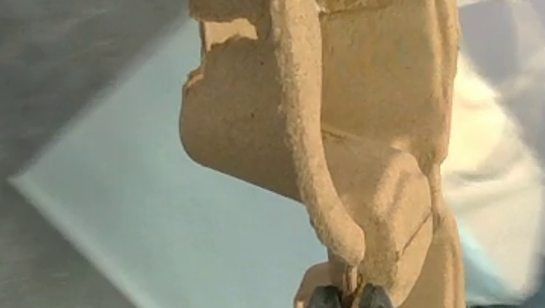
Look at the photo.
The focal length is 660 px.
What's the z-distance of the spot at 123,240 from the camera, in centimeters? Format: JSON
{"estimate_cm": 45.5}
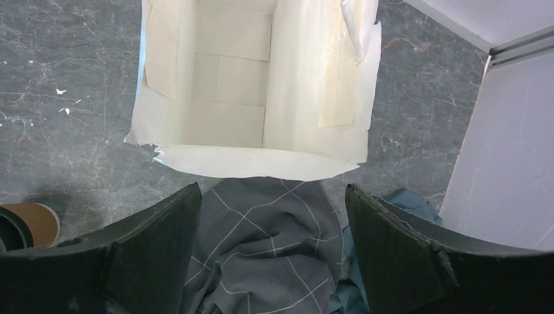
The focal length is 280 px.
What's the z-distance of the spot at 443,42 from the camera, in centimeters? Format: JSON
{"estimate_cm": 49.1}
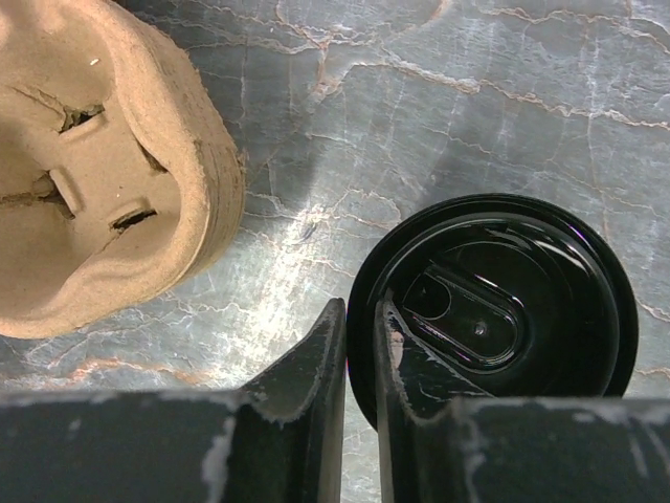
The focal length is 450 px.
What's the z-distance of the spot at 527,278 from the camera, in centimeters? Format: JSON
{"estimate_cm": 14.8}
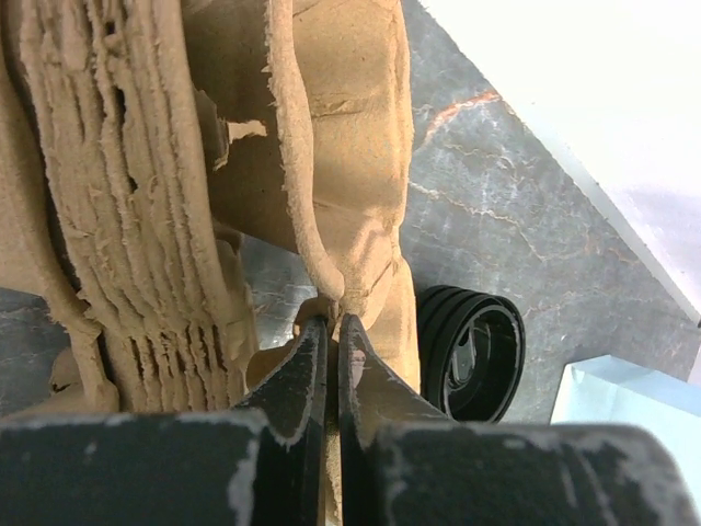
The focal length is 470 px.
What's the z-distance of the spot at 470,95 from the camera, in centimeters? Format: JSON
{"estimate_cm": 30.4}
